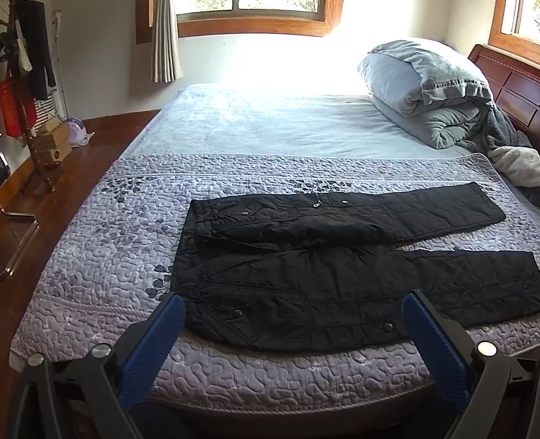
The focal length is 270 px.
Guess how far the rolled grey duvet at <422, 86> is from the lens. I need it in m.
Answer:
approximately 0.945 meters
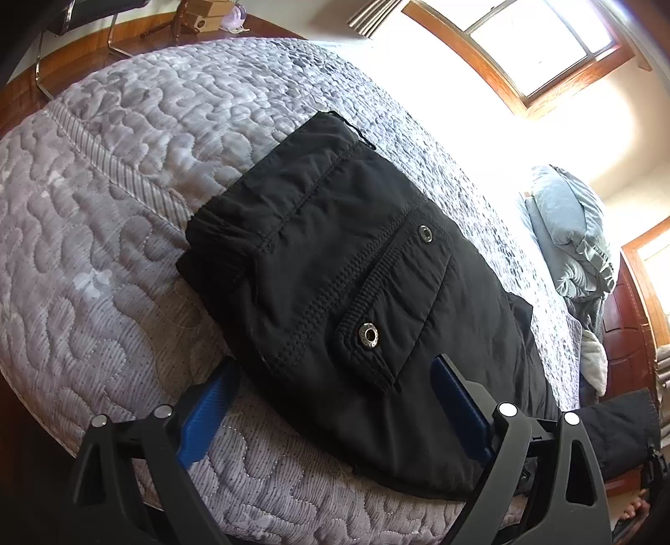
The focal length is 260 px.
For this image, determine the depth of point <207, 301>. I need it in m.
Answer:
approximately 0.125 meters
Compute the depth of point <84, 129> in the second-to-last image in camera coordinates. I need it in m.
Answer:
approximately 2.059 meters
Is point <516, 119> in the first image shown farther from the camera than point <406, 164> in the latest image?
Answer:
yes
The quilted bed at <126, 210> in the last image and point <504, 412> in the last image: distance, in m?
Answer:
approximately 0.213 meters
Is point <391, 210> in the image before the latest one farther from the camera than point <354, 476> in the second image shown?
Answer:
yes
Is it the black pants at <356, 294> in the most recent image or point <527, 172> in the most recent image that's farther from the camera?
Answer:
point <527, 172> in the most recent image
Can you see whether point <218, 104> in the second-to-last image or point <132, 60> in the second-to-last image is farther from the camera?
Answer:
point <132, 60> in the second-to-last image
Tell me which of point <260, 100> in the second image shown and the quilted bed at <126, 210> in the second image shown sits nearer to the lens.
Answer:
the quilted bed at <126, 210> in the second image shown
